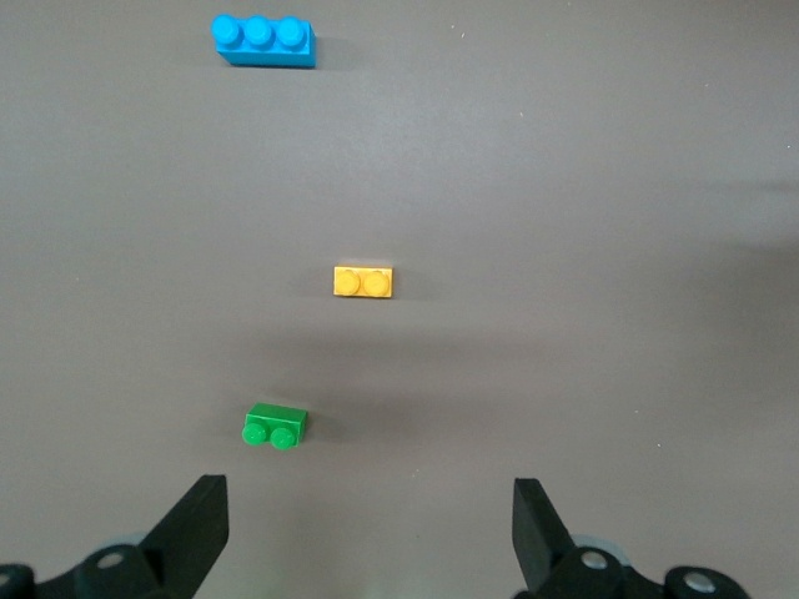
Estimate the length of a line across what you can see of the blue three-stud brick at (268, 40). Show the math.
Real span ≈ 9.3 cm
Edges: (214, 39), (314, 42)
Span in the image = √((314 − 214)² + (42 − 39)²) = 100 px
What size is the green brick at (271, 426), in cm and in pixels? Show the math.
Real span ≈ 6.7 cm
Edges: (245, 422), (304, 431)
Span in the image = √((304 − 245)² + (431 − 422)²) = 60 px
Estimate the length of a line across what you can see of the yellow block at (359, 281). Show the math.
Real span ≈ 6.2 cm
Edges: (333, 280), (391, 283)
Span in the image = √((391 − 333)² + (283 − 280)²) = 58 px
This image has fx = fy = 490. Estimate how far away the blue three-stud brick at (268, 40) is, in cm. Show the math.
Distance from the camera = focal length × real span ÷ span in the image = 490 × 9.3 ÷ 100 = 45.6 cm
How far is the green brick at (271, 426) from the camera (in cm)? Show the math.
Distance from the camera = focal length × real span ÷ span in the image = 490 × 6.7 ÷ 60 = 54.7 cm
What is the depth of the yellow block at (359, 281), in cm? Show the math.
Distance from the camera = focal length × real span ÷ span in the image = 490 × 6.2 ÷ 58 = 52.4 cm
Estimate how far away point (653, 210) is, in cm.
54.1
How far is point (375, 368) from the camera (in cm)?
57.5
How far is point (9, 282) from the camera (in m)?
0.552
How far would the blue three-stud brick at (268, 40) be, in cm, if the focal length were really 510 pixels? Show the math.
Distance from the camera = focal length × real span ÷ span in the image = 510 × 9.3 ÷ 100 = 47.4 cm
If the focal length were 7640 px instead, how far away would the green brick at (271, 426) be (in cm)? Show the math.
Distance from the camera = focal length × real span ÷ span in the image = 7640 × 6.7 ÷ 60 = 853.1 cm
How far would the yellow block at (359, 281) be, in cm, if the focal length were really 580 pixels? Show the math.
Distance from the camera = focal length × real span ÷ span in the image = 580 × 6.2 ÷ 58 = 62.0 cm
